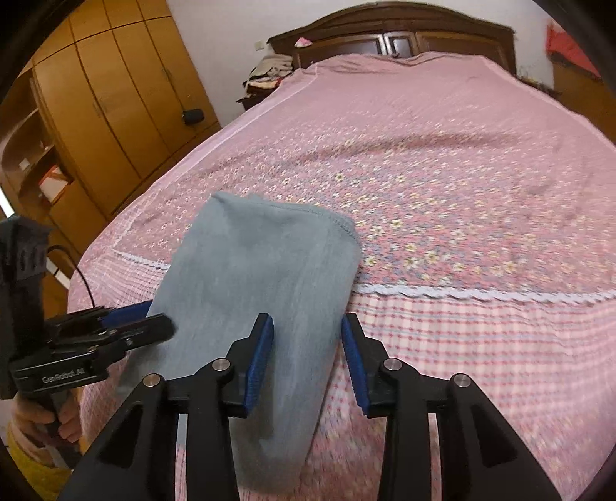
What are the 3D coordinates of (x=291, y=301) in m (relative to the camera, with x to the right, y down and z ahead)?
(-0.008, 0.023, 0.125)

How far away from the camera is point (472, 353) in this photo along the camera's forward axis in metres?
0.10

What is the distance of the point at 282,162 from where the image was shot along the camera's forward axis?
0.30m

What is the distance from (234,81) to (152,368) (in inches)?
97.92

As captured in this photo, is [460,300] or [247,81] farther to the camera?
[247,81]

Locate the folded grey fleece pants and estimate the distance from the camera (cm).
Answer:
[253,292], 13.6 cm

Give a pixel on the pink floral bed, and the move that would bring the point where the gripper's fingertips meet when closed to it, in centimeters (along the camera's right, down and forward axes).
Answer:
(442, 185), offset (12.6, -10.4, 5.7)

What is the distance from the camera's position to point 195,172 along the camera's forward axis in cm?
41.5

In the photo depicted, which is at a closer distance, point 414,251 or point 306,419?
point 306,419

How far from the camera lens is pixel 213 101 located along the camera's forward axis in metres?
1.95

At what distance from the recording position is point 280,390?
3.98 inches

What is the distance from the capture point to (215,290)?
0.15m

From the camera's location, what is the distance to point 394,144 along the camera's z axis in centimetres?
24.6

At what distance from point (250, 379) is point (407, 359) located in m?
0.09

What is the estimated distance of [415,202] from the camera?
185mm

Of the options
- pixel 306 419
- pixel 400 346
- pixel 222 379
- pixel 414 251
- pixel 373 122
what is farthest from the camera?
pixel 373 122

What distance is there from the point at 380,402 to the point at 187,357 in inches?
4.86

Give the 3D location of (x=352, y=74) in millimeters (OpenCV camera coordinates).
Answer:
(255, -995, 988)

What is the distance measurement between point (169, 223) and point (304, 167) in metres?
0.22
